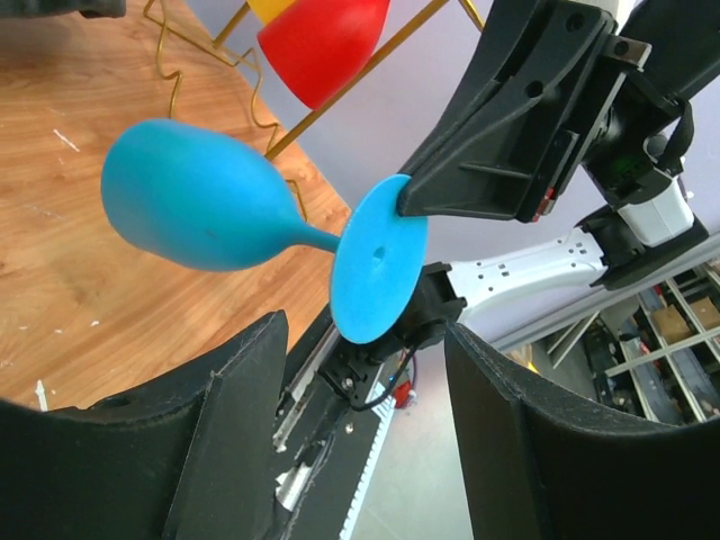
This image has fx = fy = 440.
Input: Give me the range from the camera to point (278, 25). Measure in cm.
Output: It's 36.2 cm away.
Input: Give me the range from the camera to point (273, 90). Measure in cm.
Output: It's 79.9 cm away.
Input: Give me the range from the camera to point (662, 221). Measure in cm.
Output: It's 44.5 cm away.
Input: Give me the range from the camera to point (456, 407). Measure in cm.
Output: It's 12.6 cm away.
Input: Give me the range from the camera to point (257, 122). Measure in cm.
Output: It's 67.8 cm away.
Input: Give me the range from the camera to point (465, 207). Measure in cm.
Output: It's 21.4 cm away.
